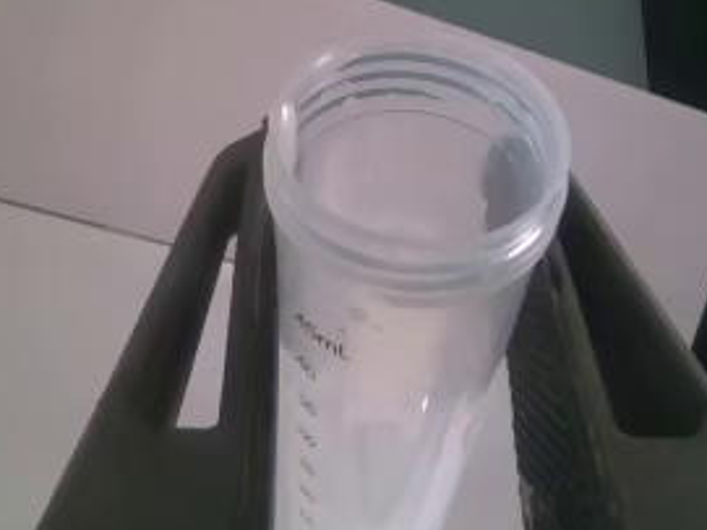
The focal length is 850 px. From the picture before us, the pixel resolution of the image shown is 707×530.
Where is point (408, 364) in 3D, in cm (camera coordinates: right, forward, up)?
(0.7, 10.8, -1.2)

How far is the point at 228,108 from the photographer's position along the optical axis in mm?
1099

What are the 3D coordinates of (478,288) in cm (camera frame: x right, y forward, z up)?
(1.4, 9.7, -0.3)

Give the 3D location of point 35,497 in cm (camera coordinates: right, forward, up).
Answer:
(-34.8, 92.7, -25.3)

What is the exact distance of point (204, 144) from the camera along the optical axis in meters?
1.098

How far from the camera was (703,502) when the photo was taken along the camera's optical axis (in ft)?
0.247

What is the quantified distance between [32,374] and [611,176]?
2.840 ft

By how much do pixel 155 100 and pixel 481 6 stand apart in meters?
3.225

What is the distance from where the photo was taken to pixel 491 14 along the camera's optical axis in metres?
4.016

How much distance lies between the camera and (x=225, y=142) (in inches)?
43.48

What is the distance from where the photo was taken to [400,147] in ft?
0.392

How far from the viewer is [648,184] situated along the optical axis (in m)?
1.310

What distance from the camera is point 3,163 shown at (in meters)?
1.035

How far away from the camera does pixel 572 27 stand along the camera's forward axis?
4204mm
